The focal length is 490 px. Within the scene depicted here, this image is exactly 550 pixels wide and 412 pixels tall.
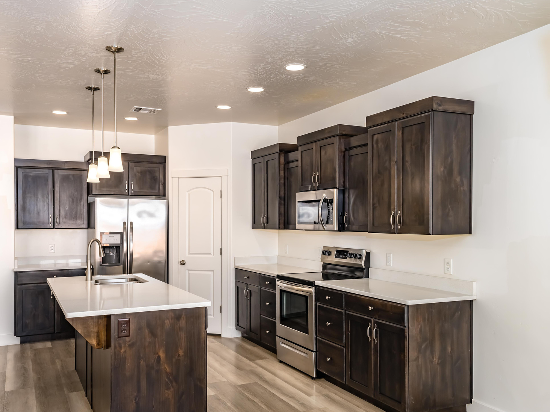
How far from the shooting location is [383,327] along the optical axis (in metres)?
3.44

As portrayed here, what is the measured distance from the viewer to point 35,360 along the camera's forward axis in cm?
482

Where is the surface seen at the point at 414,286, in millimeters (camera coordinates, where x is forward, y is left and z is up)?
(3871, -1104, -641)

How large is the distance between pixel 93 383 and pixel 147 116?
3046 millimetres

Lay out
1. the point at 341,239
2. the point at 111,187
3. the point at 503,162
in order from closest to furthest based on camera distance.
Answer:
the point at 503,162
the point at 341,239
the point at 111,187

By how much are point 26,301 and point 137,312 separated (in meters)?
3.19

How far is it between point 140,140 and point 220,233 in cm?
185

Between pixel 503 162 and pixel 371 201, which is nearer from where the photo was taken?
pixel 503 162

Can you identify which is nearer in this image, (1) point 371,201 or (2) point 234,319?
(1) point 371,201

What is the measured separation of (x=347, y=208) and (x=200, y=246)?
7.43 ft

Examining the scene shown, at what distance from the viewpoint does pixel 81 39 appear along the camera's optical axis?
313 cm

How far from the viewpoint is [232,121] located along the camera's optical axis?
5.90m

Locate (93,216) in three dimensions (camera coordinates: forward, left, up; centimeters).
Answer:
(571, 214, -12)

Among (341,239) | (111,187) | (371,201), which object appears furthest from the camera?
(111,187)

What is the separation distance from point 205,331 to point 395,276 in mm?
1770

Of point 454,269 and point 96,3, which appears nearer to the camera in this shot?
point 96,3

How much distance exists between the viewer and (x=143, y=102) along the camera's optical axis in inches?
190

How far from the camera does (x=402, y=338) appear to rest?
3.26 meters

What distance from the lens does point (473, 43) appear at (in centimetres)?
329

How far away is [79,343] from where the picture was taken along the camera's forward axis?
13.7 feet

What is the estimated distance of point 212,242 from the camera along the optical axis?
593cm

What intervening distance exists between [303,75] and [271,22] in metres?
1.13

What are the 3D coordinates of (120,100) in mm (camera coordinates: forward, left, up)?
(4766, 1516, 1032)
